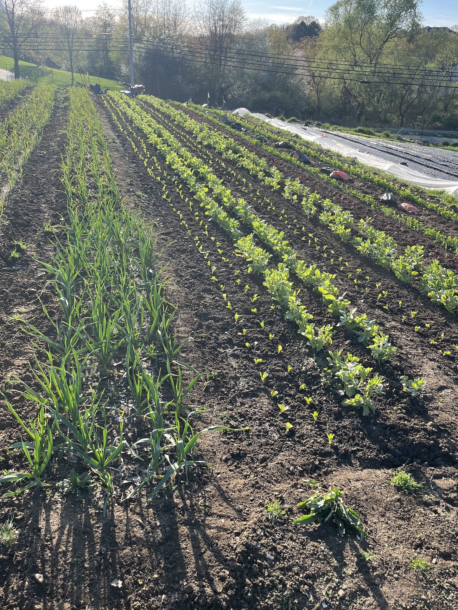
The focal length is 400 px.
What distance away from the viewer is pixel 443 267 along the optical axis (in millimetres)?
6541

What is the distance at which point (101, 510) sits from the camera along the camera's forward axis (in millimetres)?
2621

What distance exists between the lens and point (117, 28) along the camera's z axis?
49.3m

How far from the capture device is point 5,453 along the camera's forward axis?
114 inches

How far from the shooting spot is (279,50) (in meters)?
43.9

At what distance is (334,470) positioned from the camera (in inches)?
121

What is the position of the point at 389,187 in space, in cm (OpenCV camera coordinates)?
(433, -317, 1070)

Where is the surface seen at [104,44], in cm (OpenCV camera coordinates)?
(-1381, -2888, 4495)

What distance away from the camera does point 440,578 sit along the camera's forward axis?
7.67 feet

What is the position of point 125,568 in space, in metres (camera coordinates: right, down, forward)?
(-0.61, 1.55, 2.29)

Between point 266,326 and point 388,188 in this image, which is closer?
point 266,326

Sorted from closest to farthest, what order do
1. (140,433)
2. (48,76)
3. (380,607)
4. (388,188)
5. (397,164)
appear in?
(380,607) < (140,433) < (388,188) < (397,164) < (48,76)

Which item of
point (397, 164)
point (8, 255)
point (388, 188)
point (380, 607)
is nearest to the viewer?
point (380, 607)

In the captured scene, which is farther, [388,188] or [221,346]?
[388,188]

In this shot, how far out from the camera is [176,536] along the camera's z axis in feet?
8.16

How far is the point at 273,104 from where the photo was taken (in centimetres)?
3665

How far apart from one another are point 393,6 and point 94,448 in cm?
4805

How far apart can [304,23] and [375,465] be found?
247 ft

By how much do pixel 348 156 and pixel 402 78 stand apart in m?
27.1

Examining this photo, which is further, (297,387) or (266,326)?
(266,326)

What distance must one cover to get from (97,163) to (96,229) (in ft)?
14.8

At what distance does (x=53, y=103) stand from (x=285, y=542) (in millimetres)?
22733

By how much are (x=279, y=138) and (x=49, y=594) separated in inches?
644
